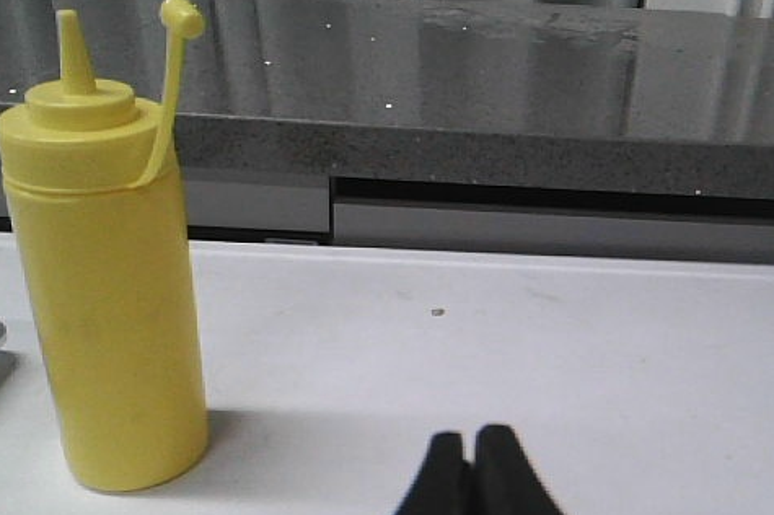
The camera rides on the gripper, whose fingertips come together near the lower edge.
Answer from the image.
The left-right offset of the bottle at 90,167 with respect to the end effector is 14 centimeters to the left.
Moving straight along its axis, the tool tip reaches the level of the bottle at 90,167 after 19 centimeters.
